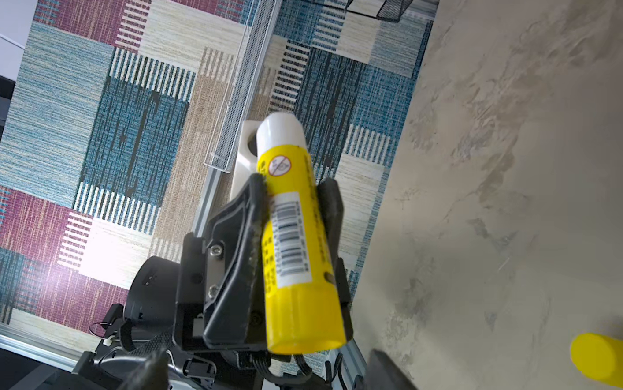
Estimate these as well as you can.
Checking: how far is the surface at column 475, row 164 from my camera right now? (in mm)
406 mm
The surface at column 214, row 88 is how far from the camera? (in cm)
70.6 cm
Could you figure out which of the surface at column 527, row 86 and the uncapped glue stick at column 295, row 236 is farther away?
the surface at column 527, row 86
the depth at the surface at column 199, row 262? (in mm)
166 mm
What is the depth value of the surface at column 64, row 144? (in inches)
25.8 in
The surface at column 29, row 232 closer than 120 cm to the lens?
yes
